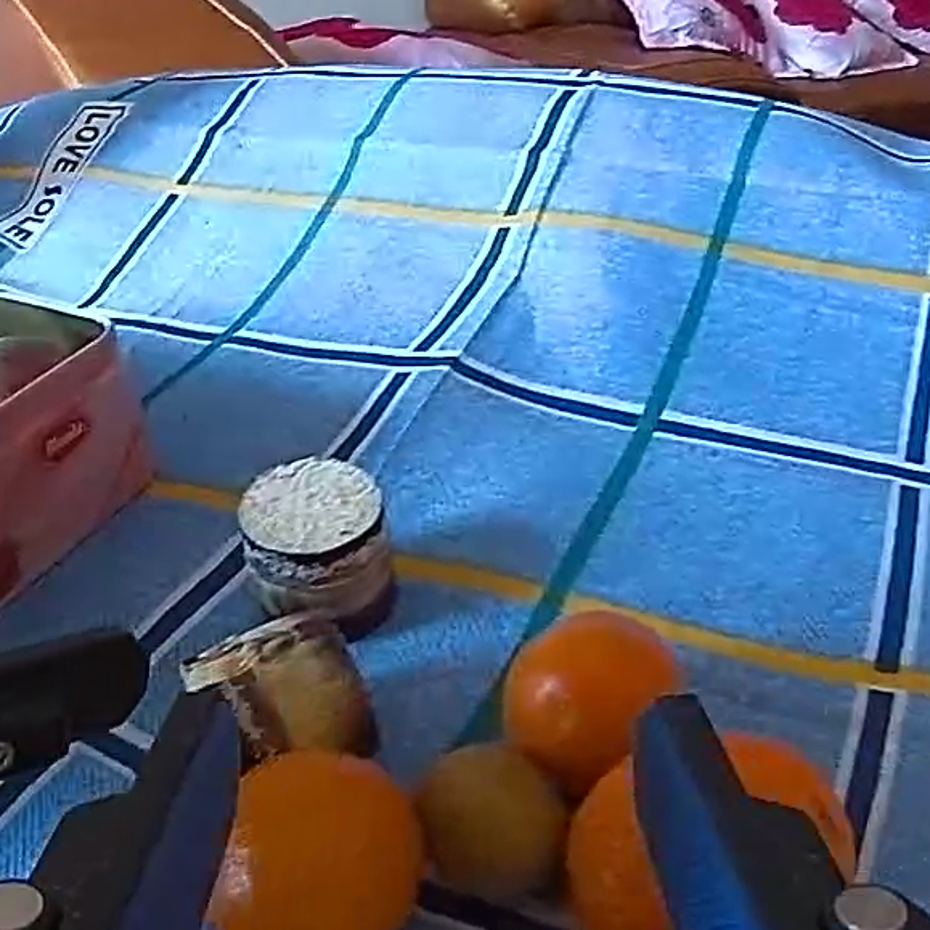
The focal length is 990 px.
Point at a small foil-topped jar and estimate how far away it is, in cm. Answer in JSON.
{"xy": [315, 540], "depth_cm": 20.9}
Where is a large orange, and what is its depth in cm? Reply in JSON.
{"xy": [574, 699], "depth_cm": 16.9}
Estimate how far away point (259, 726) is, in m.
0.17
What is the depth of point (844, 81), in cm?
211.6
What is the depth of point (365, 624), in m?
0.22
